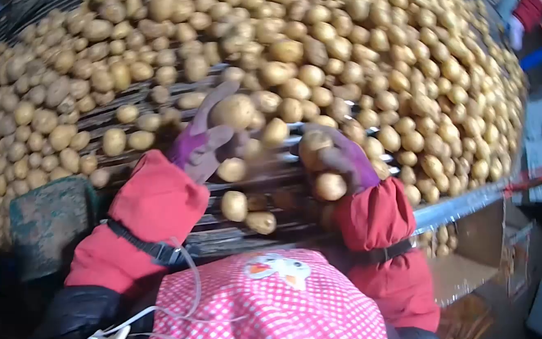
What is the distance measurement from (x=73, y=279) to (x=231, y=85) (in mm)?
332

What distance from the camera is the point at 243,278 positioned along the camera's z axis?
7.58 inches

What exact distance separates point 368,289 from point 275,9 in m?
0.539

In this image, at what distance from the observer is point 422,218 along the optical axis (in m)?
0.471

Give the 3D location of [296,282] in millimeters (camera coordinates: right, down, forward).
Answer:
(26, 102, 213)

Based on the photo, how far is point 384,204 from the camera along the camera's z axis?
0.306 metres

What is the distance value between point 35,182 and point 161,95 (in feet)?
1.148

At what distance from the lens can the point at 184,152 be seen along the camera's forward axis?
0.981 ft

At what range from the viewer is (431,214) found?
47.6 centimetres

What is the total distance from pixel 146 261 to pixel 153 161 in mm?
134

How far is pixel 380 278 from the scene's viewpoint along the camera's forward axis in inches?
11.41

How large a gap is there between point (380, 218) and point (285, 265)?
0.147 m

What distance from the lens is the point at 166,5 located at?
0.392 metres

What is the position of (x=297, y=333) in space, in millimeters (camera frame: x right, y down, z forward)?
(21, 108, 142)

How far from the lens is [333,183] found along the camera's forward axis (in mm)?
325

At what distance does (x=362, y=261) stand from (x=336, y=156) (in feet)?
0.530

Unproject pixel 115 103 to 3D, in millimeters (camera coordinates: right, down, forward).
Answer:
(-340, -149, 469)

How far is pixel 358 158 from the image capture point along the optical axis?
333mm
